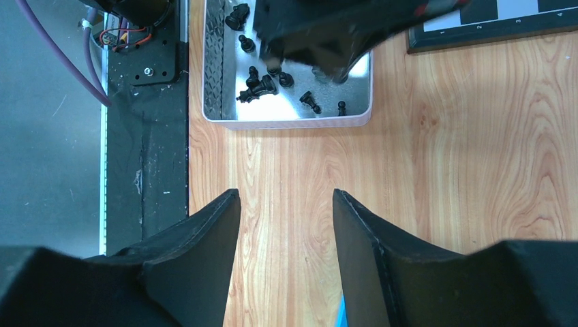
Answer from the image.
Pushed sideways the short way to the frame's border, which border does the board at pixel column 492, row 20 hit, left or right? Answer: right
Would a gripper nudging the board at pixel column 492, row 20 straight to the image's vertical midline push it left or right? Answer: left
